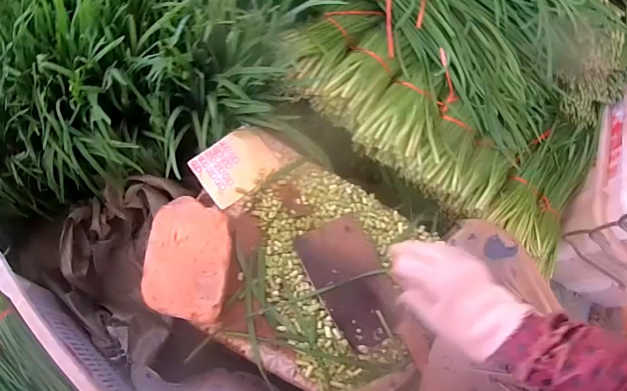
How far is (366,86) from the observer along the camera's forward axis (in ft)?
2.125

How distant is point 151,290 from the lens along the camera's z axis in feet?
1.633

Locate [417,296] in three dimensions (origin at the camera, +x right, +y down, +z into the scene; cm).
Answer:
(10.7, 10.7, 39.9)

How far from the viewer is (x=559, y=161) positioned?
2.401 ft

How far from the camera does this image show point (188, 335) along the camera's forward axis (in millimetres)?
698

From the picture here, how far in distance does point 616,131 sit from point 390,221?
0.573m

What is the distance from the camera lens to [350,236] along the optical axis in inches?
23.89

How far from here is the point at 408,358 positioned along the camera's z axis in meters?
0.544

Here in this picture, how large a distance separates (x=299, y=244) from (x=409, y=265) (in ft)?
0.742

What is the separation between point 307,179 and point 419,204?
0.792ft

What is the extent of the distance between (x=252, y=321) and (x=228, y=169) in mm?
238

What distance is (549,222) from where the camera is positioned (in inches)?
27.99

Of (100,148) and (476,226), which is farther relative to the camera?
(100,148)

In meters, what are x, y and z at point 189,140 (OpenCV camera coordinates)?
(-0.223, -0.094, 0.679)

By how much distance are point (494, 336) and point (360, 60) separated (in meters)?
0.484

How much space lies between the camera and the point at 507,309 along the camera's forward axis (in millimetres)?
351

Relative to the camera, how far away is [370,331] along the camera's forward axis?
556 millimetres

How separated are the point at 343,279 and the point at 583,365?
36.2 cm

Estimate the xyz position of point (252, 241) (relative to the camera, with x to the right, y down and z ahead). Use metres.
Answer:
(-0.093, 0.069, 0.596)
